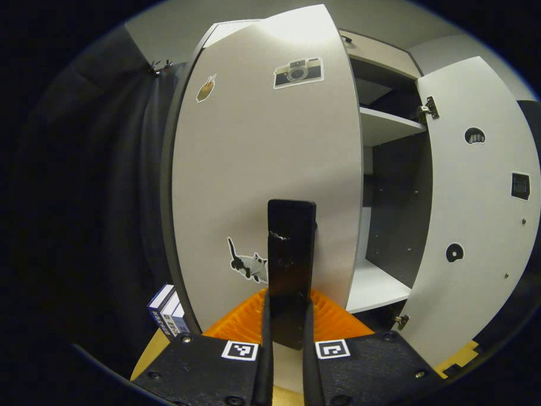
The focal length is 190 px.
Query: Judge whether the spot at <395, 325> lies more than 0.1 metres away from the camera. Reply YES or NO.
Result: YES.
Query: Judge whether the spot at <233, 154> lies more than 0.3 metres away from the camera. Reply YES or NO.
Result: NO.
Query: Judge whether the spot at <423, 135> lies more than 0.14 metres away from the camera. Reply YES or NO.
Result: YES.
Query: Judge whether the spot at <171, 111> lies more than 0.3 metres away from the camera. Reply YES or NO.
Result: NO.
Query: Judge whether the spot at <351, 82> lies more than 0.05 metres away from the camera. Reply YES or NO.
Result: YES.
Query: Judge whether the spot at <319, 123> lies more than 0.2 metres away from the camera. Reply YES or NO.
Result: NO.
